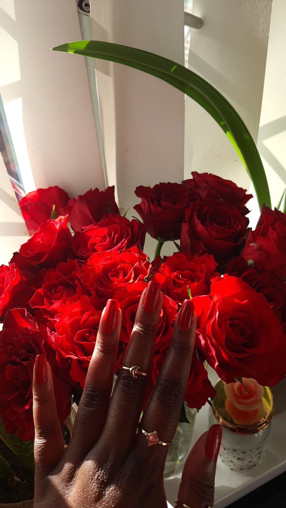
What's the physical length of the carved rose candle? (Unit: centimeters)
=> 9.7 cm
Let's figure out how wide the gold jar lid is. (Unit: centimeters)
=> 6.2 cm
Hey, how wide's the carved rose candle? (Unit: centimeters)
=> 6.2 cm
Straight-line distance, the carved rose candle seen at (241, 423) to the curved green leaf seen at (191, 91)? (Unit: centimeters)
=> 34.6 cm
